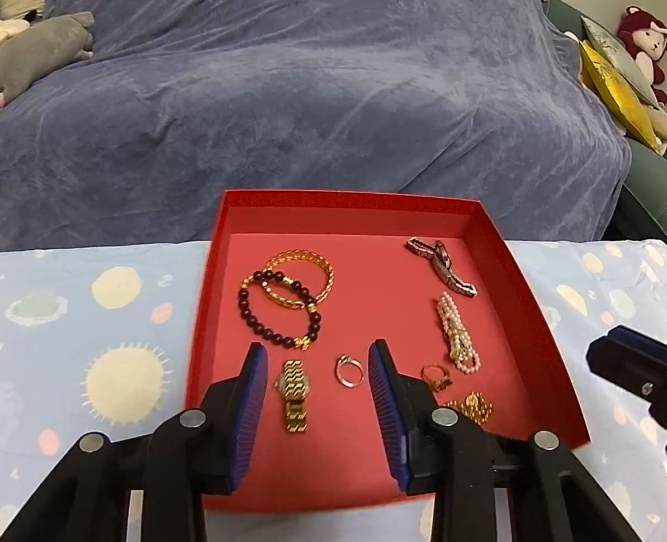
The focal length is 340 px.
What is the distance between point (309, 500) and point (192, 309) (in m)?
0.16

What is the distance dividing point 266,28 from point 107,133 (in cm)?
54.5

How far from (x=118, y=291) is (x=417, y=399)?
262mm

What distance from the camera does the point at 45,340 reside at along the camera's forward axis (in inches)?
8.07

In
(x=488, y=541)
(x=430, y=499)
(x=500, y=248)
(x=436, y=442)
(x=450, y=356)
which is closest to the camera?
(x=488, y=541)

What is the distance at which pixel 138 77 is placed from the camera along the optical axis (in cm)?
61.3

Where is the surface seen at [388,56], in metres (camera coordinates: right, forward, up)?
(0.157, 0.820, 0.591)

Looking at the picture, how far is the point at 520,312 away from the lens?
0.816 ft

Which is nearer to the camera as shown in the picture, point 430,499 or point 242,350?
point 430,499

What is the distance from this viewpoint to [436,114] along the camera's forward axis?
694 millimetres

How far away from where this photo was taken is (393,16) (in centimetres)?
85.5

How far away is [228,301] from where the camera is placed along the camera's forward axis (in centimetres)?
26.1

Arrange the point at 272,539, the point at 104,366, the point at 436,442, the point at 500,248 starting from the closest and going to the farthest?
the point at 436,442 < the point at 272,539 < the point at 104,366 < the point at 500,248

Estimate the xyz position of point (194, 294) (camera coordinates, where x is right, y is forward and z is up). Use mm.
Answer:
(-112, 263, -19)

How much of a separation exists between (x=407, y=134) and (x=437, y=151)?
0.08m

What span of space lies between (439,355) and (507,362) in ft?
0.20

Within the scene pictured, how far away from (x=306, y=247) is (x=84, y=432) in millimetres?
237

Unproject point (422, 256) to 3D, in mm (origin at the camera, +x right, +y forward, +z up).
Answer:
(83, 317, 14)

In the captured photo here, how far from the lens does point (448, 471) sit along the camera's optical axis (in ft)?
0.19

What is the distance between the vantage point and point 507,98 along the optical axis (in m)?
0.77

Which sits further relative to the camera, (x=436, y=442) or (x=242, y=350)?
(x=242, y=350)

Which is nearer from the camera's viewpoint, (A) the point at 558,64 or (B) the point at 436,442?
(B) the point at 436,442

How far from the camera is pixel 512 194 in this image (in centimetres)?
80.3
